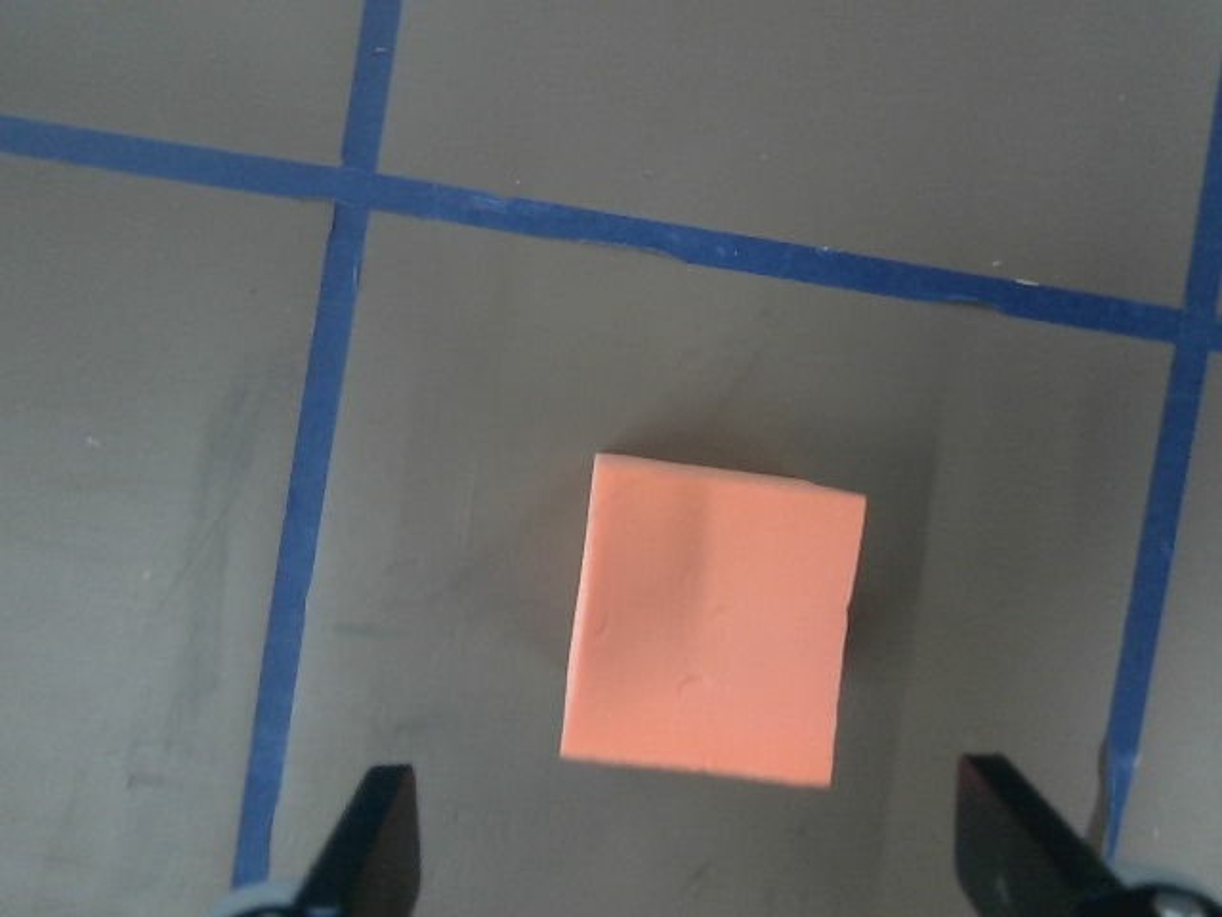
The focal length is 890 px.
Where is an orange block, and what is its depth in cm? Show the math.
Position in the image: (711, 621)
Edge pixels: (694, 768), (731, 472)
Span in pixels = sqrt((731 - 694)^2 + (768 - 472)^2) = 298 px
Actual span ≈ 6.3 cm
Depth = focal length * actual span / span in pixels = 890 * 6.3 / 298 = 18.8 cm
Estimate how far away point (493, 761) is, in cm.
24.6
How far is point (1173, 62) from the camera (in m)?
0.237
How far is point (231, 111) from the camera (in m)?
0.235
